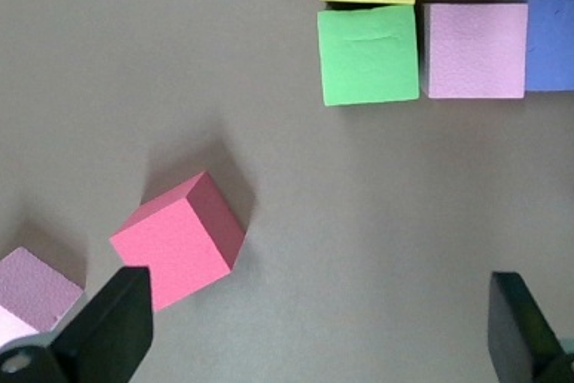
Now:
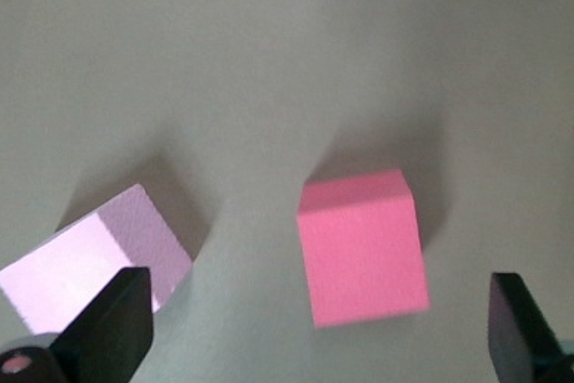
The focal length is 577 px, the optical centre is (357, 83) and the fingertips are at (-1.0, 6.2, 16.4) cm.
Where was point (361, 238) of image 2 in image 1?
[162, 238]
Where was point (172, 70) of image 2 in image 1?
[12, 156]
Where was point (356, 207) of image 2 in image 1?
[150, 217]
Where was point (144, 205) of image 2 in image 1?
[27, 262]
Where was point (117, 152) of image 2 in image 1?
out of view
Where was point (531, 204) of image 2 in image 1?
[315, 165]
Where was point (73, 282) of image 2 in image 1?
out of view
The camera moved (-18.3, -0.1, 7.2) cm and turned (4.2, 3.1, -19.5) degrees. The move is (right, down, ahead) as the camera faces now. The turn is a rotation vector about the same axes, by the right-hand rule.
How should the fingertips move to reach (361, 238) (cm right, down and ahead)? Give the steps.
Match in image 1: (162, 238)
Lens distortion: small
With the camera's turn undone = (162, 238) rotated by (-4.2, -3.1, 19.5) degrees = (73, 204)
Disparity in x = 73 - 361 = -288 px
Pixels from centre = 73 - 357 = -284 px
Depth = (focal length * move right - pixels from centre * move ahead) / disparity = (577 * (-18.3) - (-284) * 7.2) / (-288) = (-10559.1 - (-2044.8)) / (-288) = -8514.3 / (-288) = 29.6 cm
Right of the camera = (x - centre x) * depth / focal length = (361 - 357) * 29.6 / 577 = 0.2 cm
Down from the camera = (y - centre y) * depth / focal length = (238 - 83) * 29.6 / 577 = 8.0 cm
From the fingertips = (right, down, depth) - fingertips = (0.2, 8.0, 29.6) - (-1.0, 6.2, 16.4) = (1.2, 1.8, 13.2) cm
If I closed now, would that point be between the fingertips? no
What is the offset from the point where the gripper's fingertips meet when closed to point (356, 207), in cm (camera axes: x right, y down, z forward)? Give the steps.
Match in image 1: (150, 217)
Lens distortion: small
With the camera's turn undone = (150, 217) rotated by (-4.2, -3.1, 19.5) degrees = (69, 179)
Disparity in x = 69 - 356 = -287 px
Pixels from centre = 69 - 357 = -288 px
Depth = (focal length * move right - pixels from centre * move ahead) / disparity = (577 * (-18.3) - (-288) * 7.2) / (-287) = (-10559.1 - (-2073.6)) / (-287) = -8485.5 / (-287) = 29.6 cm
Right of the camera = (x - centre x) * depth / focal length = (356 - 357) * 29.6 / 577 = -0.1 cm
Down from the camera = (y - centre y) * depth / focal length = (207 - 83) * 29.6 / 577 = 6.4 cm
From the fingertips = (right, down, depth) - fingertips = (-0.1, 6.4, 29.6) - (-1.0, 6.2, 16.4) = (0.9, 0.2, 13.2) cm
If I closed now, would that point be between the fingertips? no
